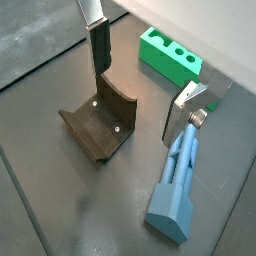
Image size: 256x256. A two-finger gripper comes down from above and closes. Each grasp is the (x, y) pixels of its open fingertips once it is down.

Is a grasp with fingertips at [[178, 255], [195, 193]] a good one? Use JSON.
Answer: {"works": true}

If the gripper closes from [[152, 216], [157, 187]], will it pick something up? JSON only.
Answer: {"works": false, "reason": "too_narrow"}

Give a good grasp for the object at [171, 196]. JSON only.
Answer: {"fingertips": [[167, 244], [171, 181]]}

